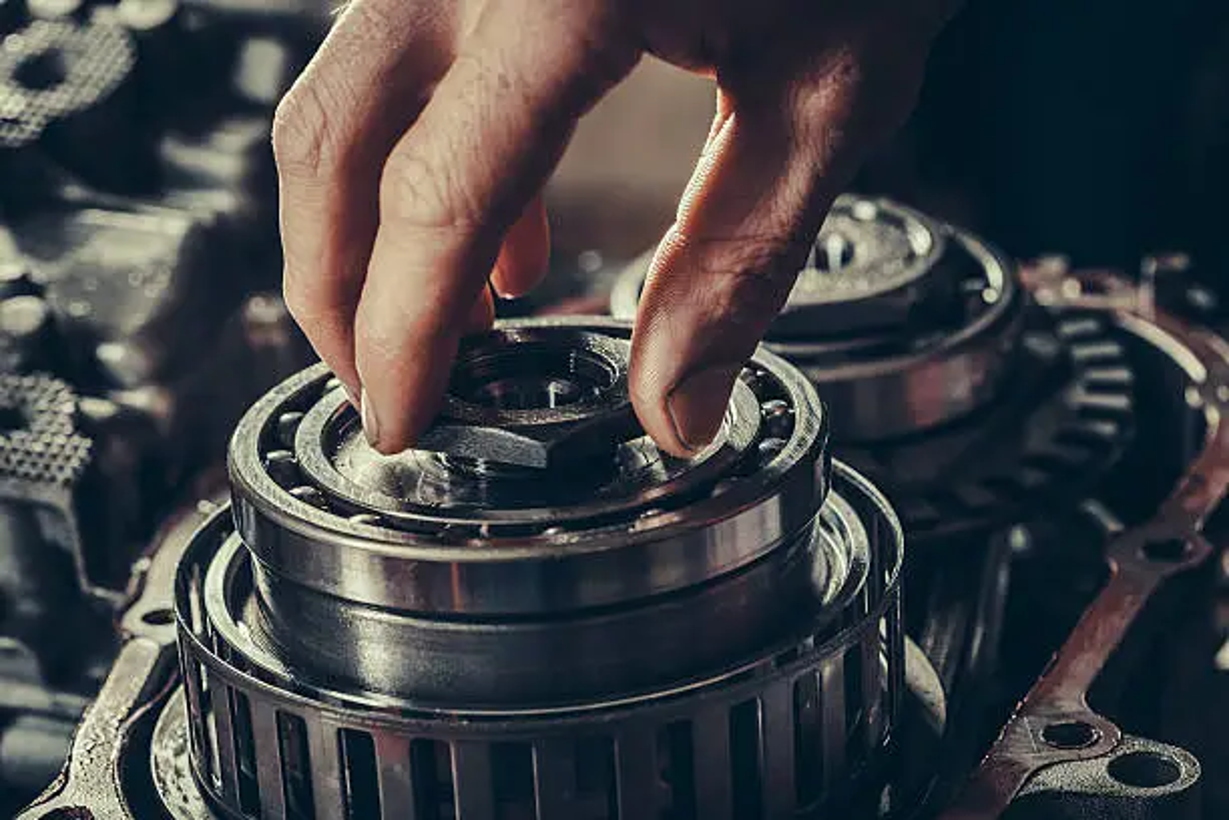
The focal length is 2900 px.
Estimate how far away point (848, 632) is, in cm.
49.3
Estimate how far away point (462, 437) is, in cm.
48.8
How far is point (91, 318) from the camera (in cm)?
65.8
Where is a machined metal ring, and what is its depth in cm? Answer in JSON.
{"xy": [525, 533], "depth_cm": 47.5}
